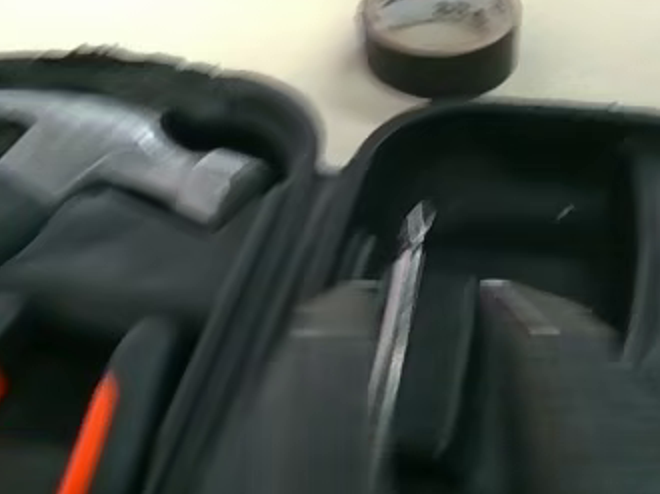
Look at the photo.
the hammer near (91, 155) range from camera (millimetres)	199
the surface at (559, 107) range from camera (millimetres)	188
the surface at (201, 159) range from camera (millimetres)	197
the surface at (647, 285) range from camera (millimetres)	153
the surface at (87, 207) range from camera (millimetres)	183
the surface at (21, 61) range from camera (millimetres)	219
